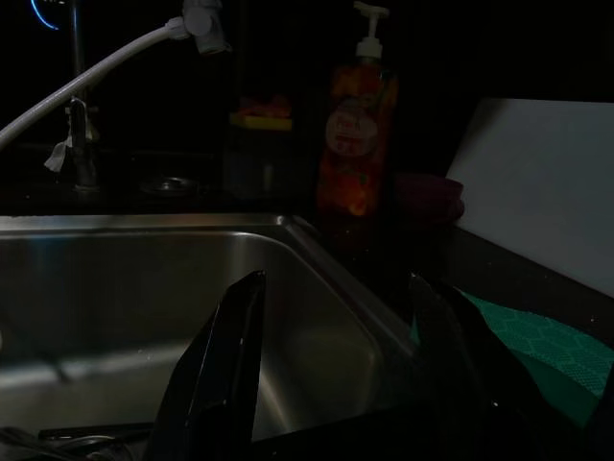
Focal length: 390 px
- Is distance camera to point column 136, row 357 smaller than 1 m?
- yes
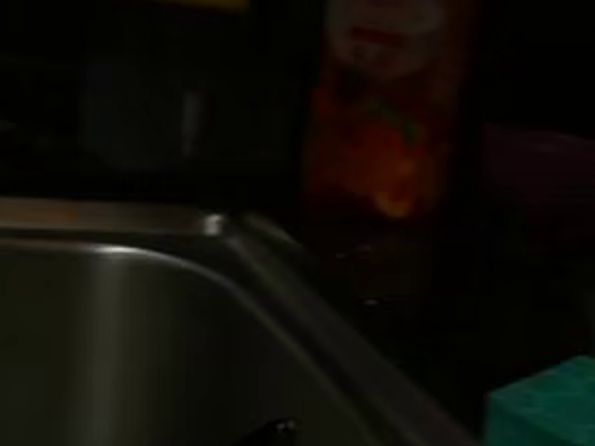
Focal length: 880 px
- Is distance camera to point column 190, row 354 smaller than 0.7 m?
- yes
